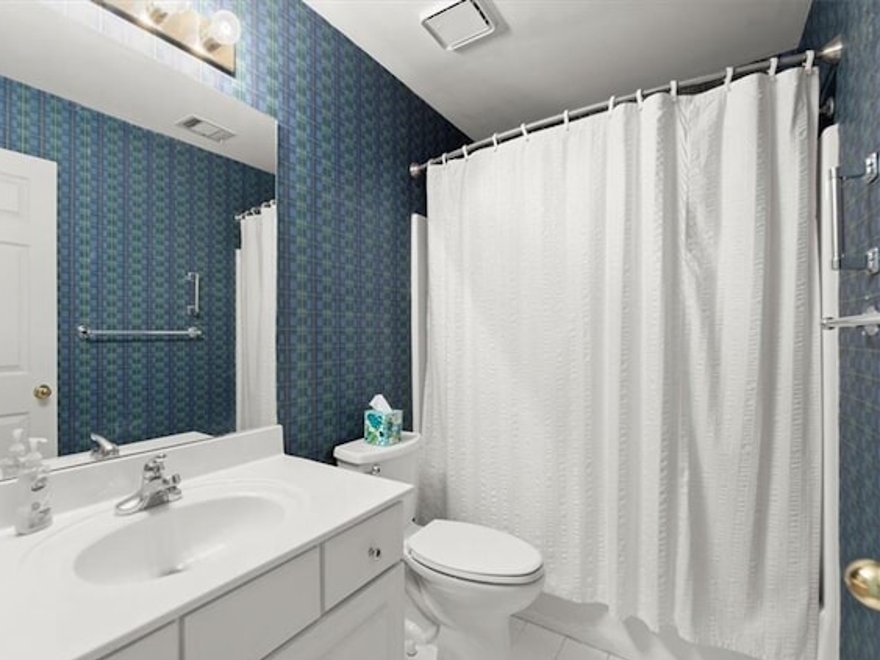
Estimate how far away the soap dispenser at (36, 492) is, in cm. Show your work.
Opposite edges: (33, 437), (33, 533)
True span ≈ 18.5 cm
Span in pixels = 533 - 437 = 96 px
Focal length ≈ 470 px
Depth = focal length * true span / span in pixels = 470 * 18.5 / 96 = 90.6 cm
